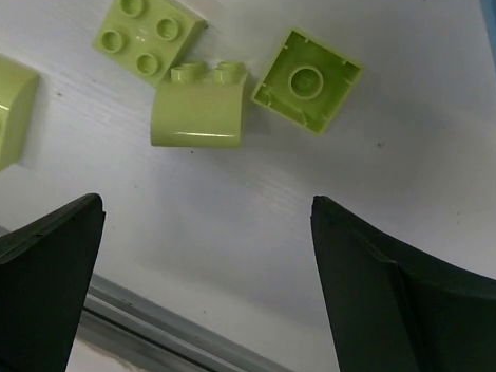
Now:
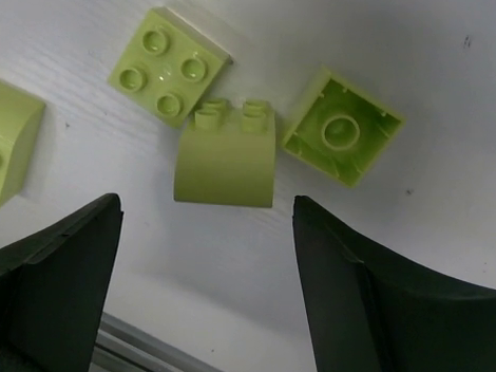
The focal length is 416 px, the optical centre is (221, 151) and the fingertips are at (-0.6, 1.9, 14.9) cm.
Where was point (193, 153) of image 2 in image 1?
[168, 102]
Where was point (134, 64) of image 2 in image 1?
[114, 27]
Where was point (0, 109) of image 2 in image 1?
out of view
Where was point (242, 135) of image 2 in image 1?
[214, 86]
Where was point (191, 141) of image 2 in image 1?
[167, 92]
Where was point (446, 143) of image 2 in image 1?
[410, 93]
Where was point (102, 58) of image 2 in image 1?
[88, 28]
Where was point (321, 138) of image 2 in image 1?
[288, 89]
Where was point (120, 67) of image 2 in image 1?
[102, 29]
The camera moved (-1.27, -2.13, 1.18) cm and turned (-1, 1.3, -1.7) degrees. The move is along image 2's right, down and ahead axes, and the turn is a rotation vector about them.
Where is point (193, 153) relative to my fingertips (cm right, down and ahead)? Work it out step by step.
Same point in image 1: (168, 102)
Lens distortion: small
With the camera's turn undone = (168, 102) rotated by (1, -1.3, 1.7) degrees = (160, 93)
Shift in y = 93 - 153 = -60 px
Pixels from centre = 93 - 151 = -58 px
Depth = (focal length · move down - pixels from centre · move ahead) / shift = (416 · (-2.13) - (-58) · 1.18) / (-60) = (-886.08 - (-68.44)) / (-60) = -817.64 / (-60) = 13.6 cm
Right of the camera = (x - centre x) · depth / focal length = (193 - 221) · 13.6 / 416 = -0.9 cm
Down from the camera = (y - centre y) · depth / focal length = (153 - 151) · 13.6 / 416 = 0.1 cm
From the fingertips = (right, down, depth) - fingertips = (-0.9, 0.1, 13.6) - (-0.6, 1.9, 14.9) = (-0.3, -1.8, -1.3) cm
Is that point where the fingertips would close? no
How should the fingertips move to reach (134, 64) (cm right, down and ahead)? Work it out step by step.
Same point in image 1: (114, 27)
Lens distortion: small
With the camera's turn undone = (114, 27) rotated by (1, -1.3, 1.7) degrees = (107, 15)
Shift in y = 15 - 64 = -49 px
Pixels from centre = 15 - 151 = -136 px
Depth = (focal length · move down - pixels from centre · move ahead) / shift = (416 · (-2.13) - (-136) · 1.18) / (-49) = (-886.08 - (-160.48)) / (-49) = -725.6 / (-49) = 14.8 cm
Right of the camera = (x - centre x) · depth / focal length = (134 - 221) · 14.8 / 416 = -3.1 cm
Down from the camera = (y - centre y) · depth / focal length = (64 - 151) · 14.8 / 416 = -3.1 cm
From the fingertips = (right, down, depth) - fingertips = (-3.1, -3.1, 14.8) - (-0.6, 1.9, 14.9) = (-2.5, -5.0, -0.1) cm
Is that point where the fingertips would close? no
